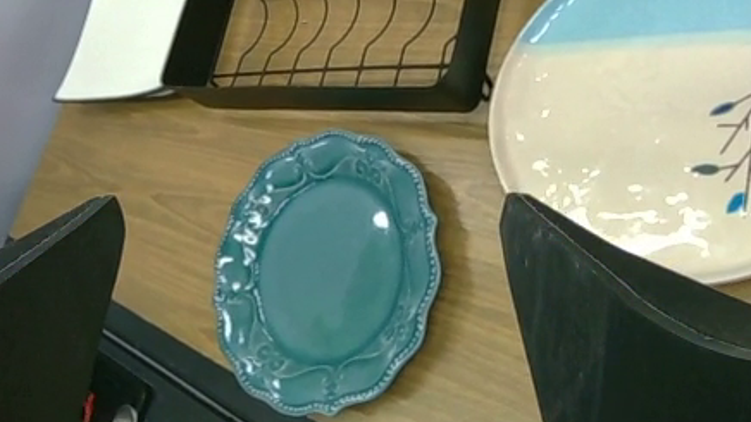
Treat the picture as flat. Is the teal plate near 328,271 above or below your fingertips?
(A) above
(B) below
(B)

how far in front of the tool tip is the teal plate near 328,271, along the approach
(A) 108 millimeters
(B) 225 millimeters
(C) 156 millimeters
(C)

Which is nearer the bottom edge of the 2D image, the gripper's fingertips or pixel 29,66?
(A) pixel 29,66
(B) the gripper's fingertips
(B)

